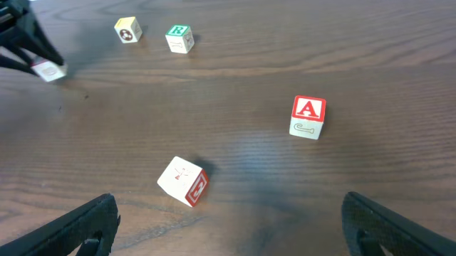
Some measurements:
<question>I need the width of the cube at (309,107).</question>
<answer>Around 2.8 cm across.</answer>
